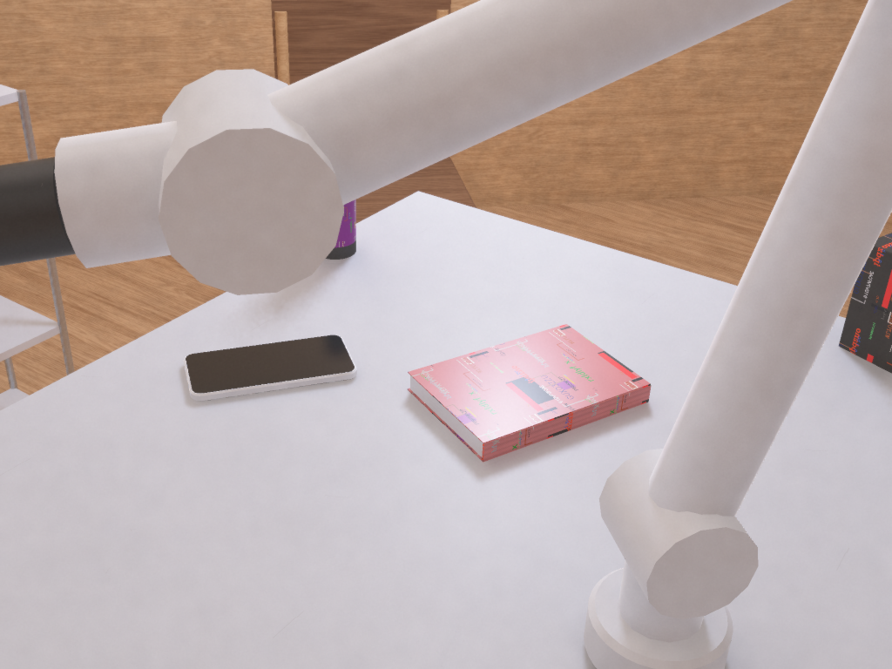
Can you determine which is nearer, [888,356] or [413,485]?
[413,485]

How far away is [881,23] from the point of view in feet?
1.609

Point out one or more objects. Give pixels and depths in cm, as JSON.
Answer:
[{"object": "book", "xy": [526, 390], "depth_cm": 92.0}]

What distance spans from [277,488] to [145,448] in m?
0.125

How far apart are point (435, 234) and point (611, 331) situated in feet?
0.931

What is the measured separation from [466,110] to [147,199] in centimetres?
13.1

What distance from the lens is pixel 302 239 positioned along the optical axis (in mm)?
414

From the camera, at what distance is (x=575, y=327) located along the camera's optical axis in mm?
1058

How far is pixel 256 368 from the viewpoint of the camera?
0.956 m

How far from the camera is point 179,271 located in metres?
3.040

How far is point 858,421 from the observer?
0.930 m

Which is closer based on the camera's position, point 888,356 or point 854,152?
point 854,152

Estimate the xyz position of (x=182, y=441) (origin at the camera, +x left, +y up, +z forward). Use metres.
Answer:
(0.221, -0.089, 0.871)

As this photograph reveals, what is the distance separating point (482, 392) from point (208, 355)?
0.262 metres

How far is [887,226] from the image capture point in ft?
11.449

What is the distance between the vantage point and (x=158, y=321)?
278.4 centimetres

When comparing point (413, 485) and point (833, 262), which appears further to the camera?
point (413, 485)

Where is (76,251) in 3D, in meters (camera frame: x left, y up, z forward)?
(0.148, 0.033, 0.415)
